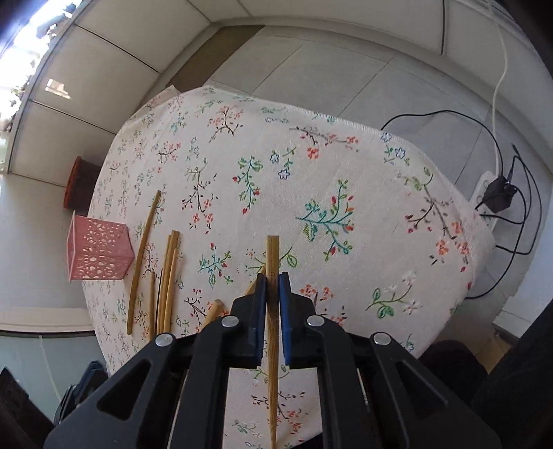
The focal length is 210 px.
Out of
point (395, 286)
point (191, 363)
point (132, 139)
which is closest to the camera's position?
point (191, 363)

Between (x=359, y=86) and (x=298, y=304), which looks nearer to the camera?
(x=298, y=304)

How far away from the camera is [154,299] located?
231 mm

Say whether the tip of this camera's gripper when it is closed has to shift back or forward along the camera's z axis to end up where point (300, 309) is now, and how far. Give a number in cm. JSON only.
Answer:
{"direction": "back", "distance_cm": 4.5}

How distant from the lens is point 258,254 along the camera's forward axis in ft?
0.562

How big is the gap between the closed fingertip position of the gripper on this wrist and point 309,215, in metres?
0.059

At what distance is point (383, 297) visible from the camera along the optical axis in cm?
12.3

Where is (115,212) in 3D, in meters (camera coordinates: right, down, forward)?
(-0.298, -0.029, 0.323)

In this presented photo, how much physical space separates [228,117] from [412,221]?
207 mm

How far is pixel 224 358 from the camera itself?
0.058m

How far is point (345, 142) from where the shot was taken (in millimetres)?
164

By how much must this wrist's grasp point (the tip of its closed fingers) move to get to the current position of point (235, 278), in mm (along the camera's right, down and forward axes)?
(-33, 6, 49)

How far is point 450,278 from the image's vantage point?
0.102 metres

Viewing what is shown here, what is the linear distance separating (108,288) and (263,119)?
1.328 feet

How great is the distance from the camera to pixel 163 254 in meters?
0.229

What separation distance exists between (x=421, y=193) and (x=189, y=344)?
0.527ft

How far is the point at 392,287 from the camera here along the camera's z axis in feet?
0.399

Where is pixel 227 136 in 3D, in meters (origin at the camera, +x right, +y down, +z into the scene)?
(-0.048, -0.097, 0.207)

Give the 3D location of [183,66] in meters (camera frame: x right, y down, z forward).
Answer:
(-0.480, -0.871, 0.827)

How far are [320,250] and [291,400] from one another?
132mm

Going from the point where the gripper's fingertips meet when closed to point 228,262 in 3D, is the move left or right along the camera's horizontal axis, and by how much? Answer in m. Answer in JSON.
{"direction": "left", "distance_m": 0.040}

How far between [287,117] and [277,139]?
1.54 inches

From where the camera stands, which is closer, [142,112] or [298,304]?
[298,304]

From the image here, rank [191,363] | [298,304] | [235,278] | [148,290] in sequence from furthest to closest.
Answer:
[148,290] > [235,278] > [298,304] > [191,363]

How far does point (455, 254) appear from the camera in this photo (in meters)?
0.103

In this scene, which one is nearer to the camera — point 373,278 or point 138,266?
point 373,278

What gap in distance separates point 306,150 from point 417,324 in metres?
0.155
